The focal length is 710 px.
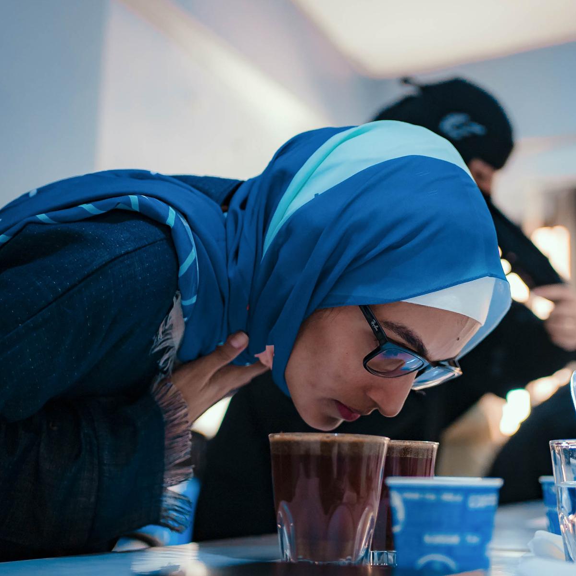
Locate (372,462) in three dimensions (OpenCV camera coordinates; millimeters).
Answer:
(69, 142, 576)

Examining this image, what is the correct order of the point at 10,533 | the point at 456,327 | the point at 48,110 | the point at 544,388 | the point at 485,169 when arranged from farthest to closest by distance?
the point at 544,388 > the point at 485,169 > the point at 48,110 > the point at 456,327 > the point at 10,533

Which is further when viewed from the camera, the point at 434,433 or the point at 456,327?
the point at 434,433

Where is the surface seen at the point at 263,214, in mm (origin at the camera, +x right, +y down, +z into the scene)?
(-36, -111, 1062)

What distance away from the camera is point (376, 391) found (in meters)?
1.02

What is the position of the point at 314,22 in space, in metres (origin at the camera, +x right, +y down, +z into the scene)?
(0.11, -1.05, 2.79)

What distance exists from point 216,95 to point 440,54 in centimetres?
131

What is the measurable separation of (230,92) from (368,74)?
1078mm

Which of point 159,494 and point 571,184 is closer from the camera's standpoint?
point 159,494

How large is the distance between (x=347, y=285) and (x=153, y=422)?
1.05 feet

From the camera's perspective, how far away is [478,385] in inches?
82.0

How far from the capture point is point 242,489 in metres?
1.58

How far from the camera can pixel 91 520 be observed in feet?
2.62

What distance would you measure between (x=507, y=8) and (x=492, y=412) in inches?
61.9

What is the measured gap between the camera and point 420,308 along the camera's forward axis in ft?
3.15

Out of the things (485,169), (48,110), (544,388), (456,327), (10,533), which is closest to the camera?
(10,533)

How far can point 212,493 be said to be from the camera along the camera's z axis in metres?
1.58

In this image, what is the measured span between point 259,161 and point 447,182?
159cm

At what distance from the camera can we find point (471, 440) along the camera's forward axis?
7.31 ft

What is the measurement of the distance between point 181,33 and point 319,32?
88 centimetres

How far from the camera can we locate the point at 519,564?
51cm

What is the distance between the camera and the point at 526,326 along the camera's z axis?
213 cm

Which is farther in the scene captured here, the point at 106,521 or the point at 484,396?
the point at 484,396
